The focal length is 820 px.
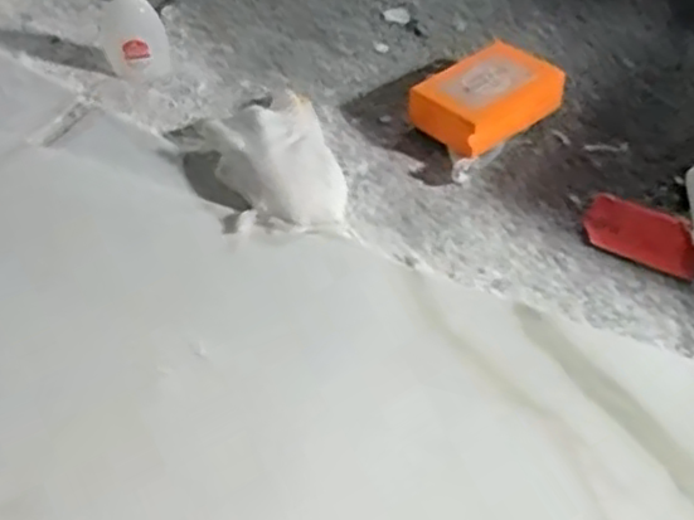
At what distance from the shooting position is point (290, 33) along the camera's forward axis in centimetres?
62.3

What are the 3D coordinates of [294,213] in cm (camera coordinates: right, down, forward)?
(-3.2, -2.8, 49.2)

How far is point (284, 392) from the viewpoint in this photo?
0.43m

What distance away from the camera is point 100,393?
16.80 inches

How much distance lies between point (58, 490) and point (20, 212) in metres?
0.18

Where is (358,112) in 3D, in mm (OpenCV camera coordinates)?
(8, -106, 585)

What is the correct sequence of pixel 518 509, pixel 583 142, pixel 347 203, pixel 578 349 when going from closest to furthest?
pixel 518 509 → pixel 578 349 → pixel 347 203 → pixel 583 142

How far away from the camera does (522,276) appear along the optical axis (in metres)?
0.51

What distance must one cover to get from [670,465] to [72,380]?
307 mm

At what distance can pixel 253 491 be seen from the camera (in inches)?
16.01

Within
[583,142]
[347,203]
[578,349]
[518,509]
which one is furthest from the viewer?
[583,142]

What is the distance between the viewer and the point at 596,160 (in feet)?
1.85

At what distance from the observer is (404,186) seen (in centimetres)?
54.5

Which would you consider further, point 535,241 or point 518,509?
point 535,241

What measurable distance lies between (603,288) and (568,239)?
4.0cm

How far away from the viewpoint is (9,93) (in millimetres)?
561

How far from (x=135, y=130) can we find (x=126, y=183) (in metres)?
0.06

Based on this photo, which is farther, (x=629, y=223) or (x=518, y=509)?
(x=629, y=223)

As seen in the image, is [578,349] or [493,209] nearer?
[578,349]

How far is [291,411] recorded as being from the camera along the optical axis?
43.0 cm

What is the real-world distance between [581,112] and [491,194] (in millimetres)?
107

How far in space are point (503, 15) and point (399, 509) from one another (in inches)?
16.33

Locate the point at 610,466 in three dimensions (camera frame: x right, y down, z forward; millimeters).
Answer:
(129, 101, 422)
